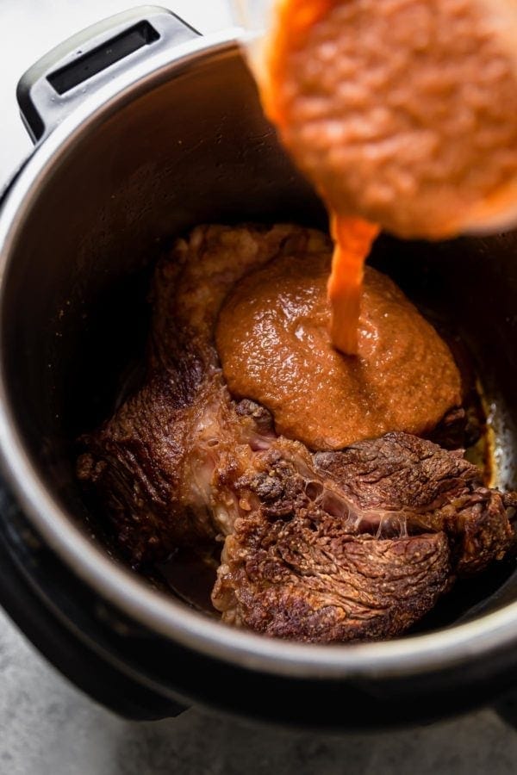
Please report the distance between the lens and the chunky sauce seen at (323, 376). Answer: Approximately 538 mm
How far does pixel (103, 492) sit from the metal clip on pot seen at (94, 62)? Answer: Approximately 184 mm
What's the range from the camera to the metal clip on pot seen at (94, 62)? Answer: Approximately 499 mm
